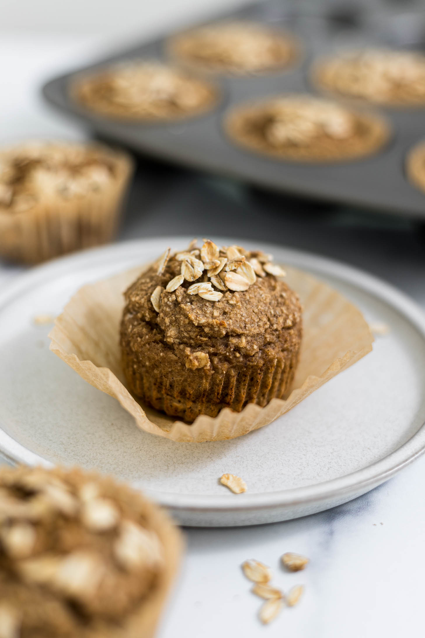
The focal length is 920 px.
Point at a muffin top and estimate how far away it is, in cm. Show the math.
Position in the image: (214, 301)
Opposite edges: (126, 300), (298, 303)
Span in the image = sqrt((298 - 126)**2 + (303 - 300)**2) = 172 px
Physical span ~ 5.9 cm
Distance = focal length * physical span / span in the image = 920 * 5.9 / 172 = 31.6 cm
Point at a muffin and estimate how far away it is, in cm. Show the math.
Position in the image: (210, 332)
Opposite edges: (123, 362), (299, 302)
Span in the image = sqrt((299 - 123)**2 + (362 - 302)**2) = 186 px
Physical span ~ 6.4 cm
Distance = focal length * physical span / span in the image = 920 * 6.4 / 186 = 31.7 cm
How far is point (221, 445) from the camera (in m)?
0.31
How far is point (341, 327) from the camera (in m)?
0.35
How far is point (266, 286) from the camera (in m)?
0.33
